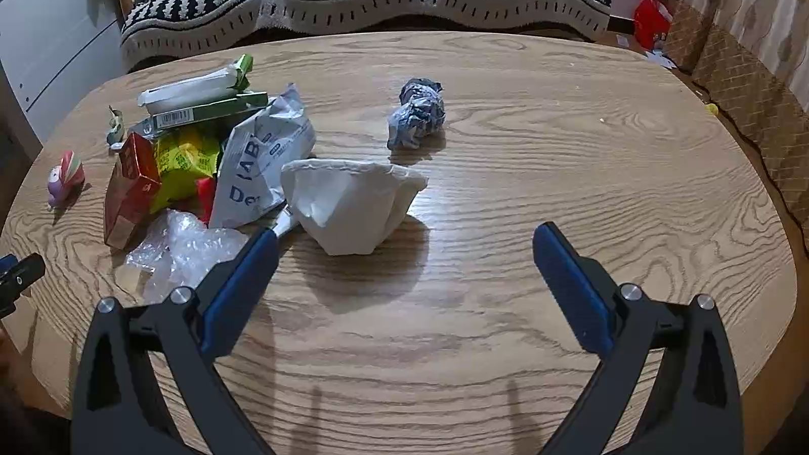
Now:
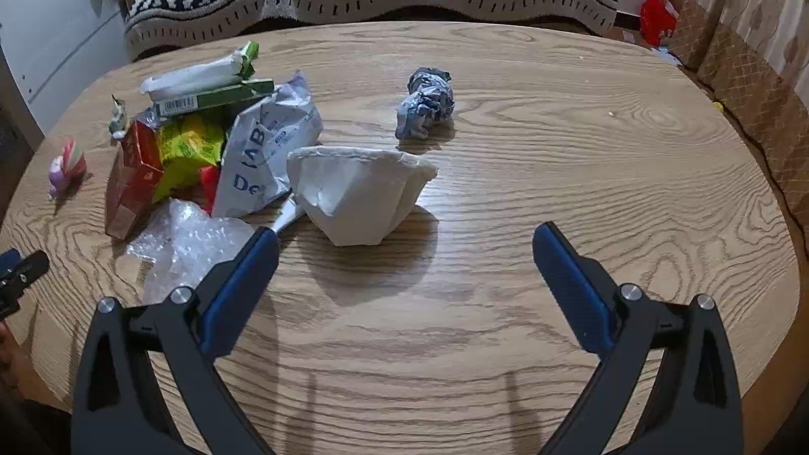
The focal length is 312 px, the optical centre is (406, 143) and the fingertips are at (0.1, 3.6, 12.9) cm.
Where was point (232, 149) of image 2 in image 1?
[228, 161]
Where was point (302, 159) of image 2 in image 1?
[295, 171]
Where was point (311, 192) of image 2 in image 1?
[304, 203]
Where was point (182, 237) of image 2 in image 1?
[180, 248]
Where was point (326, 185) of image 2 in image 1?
[319, 197]
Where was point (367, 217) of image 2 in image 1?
[359, 228]
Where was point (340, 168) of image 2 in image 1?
[332, 180]
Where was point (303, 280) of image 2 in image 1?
[298, 289]
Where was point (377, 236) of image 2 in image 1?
[370, 245]
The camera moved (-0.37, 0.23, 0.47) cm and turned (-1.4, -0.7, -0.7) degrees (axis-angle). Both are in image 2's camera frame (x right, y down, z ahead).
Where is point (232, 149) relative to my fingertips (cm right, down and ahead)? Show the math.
Match in image 1: (228, 161)
Lens distortion: too large to triangulate
Estimated depth ≈ 17.8 cm
Right of the camera ≈ -11.2 cm
Down from the camera ≈ 0.4 cm
From the fingertips = (right, down, depth) - fingertips = (-11.2, 0.4, 17.8) - (0.1, 3.6, 12.9) = (-11.3, -3.2, 4.9) cm
Between the fingers? no
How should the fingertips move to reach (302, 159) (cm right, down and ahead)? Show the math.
Match in image 1: (295, 171)
Lens distortion: small
Without the rotation = (295, 171) rotated by (1.4, 0.7, 0.7) degrees = (299, 162)
Disparity in x = 299 - 302 = -3 px, too small to triangulate
Estimated depth ≈ 16.1 cm
Right of the camera ≈ -5.6 cm
Down from the camera ≈ 0.9 cm
From the fingertips = (right, down, depth) - fingertips = (-5.6, 0.9, 16.1) - (0.1, 3.6, 12.9) = (-5.7, -2.7, 3.2) cm
Between the fingers? no
